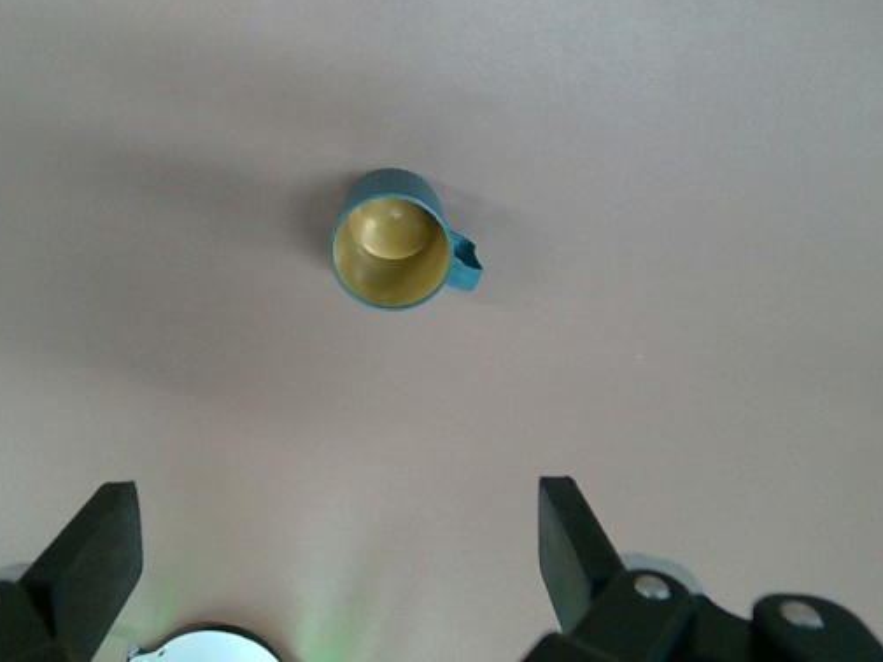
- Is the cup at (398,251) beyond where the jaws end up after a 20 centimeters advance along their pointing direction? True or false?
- True.
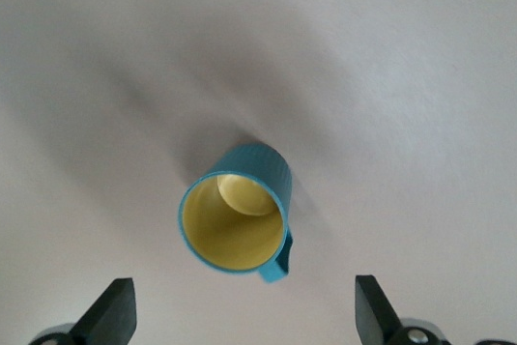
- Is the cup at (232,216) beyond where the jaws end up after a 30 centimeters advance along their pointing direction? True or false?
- False.
